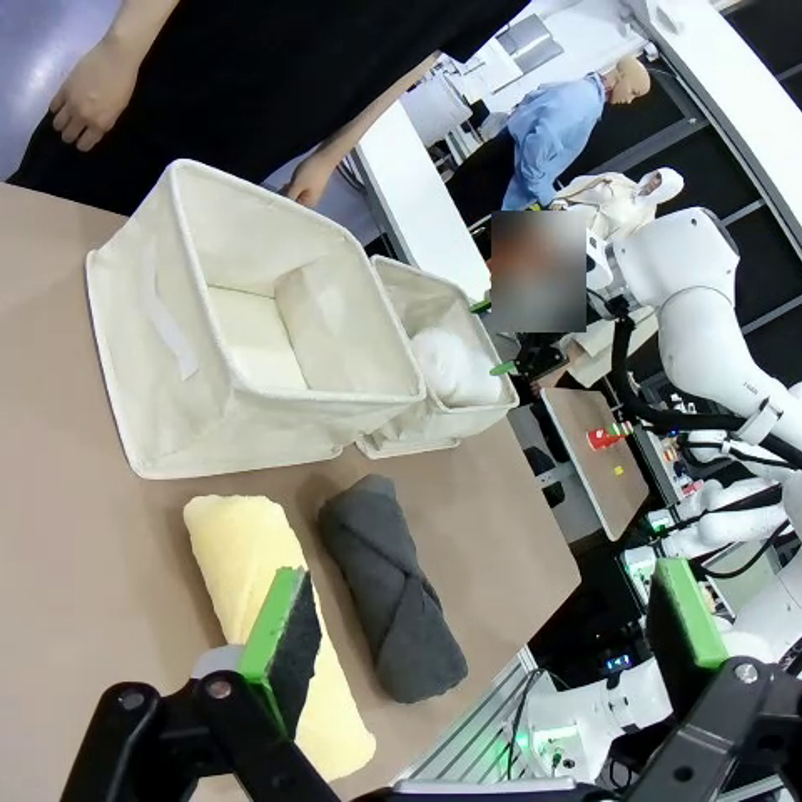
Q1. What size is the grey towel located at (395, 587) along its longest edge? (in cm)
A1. The longest visible dimension of the grey towel located at (395, 587) is 20.6 centimeters.

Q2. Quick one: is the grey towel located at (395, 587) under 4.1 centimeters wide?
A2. no

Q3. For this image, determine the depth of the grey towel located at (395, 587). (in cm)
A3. The grey towel located at (395, 587) has a depth from the camera of 52.4 centimeters.

